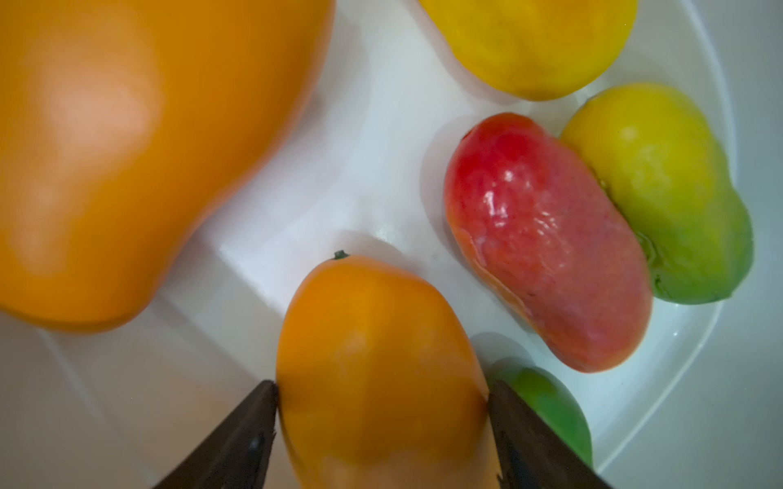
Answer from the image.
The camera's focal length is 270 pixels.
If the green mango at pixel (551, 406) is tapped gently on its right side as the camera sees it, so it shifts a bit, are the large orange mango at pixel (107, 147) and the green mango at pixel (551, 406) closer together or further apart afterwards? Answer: Closer together
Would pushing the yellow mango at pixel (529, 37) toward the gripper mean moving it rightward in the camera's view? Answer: No
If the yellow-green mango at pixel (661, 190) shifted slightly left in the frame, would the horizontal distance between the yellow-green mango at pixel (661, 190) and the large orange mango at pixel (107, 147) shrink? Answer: Yes
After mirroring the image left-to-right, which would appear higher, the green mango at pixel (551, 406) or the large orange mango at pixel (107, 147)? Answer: The large orange mango
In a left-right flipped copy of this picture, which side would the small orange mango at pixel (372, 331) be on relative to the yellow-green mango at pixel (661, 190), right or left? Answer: Right
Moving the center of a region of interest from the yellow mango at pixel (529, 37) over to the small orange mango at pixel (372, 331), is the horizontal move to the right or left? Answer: Left
